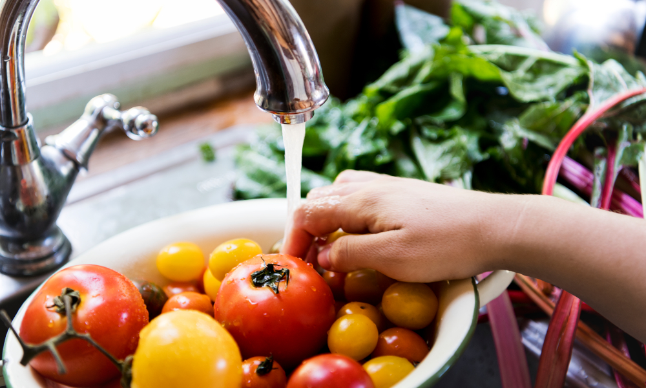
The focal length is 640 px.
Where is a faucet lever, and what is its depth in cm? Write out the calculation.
Location: (99, 124)
Edge pixels: (48, 145), (149, 111)
Apparent size = √((149 - 48)² + (145 - 111)²) = 107 px
Real size ≈ 8.3 cm
Depth = focal length · real size / apparent size = 640 · 8.3 / 107 = 49.6 cm
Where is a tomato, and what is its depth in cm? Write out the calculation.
Location: (276, 309)
Edge pixels: (220, 286), (327, 328)
Apparent size = √((327 - 220)² + (328 - 286)²) = 115 px
Real size ≈ 6.7 cm
Depth = focal length · real size / apparent size = 640 · 6.7 / 115 = 37.3 cm
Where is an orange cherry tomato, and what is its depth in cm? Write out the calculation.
Location: (401, 344)
Edge pixels: (376, 341), (427, 348)
Apparent size = √((427 - 376)² + (348 - 341)²) = 51 px
Real size ≈ 3.0 cm
Depth = focal length · real size / apparent size = 640 · 3.0 / 51 = 37.6 cm
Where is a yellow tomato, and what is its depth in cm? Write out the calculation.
Location: (409, 304)
Edge pixels: (381, 300), (437, 310)
Apparent size = √((437 - 381)² + (310 - 300)²) = 57 px
Real size ≈ 3.4 cm
Depth = focal length · real size / apparent size = 640 · 3.4 / 57 = 38.2 cm
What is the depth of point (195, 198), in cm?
64.8
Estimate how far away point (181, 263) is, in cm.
42.5
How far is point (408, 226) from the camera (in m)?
0.382
